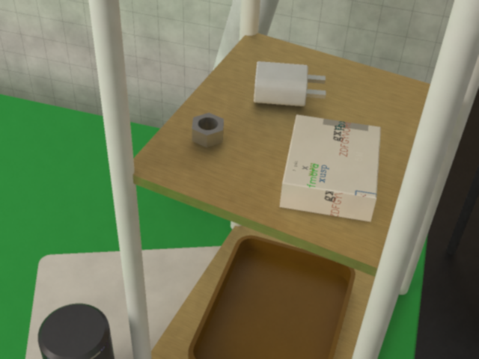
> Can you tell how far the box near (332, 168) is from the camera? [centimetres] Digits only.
51.9
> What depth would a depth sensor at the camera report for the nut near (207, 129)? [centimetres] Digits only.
58.6
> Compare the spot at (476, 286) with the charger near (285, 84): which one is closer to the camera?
charger near (285, 84)
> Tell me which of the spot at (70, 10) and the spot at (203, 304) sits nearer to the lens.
spot at (203, 304)
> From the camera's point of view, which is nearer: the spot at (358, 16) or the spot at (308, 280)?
spot at (308, 280)
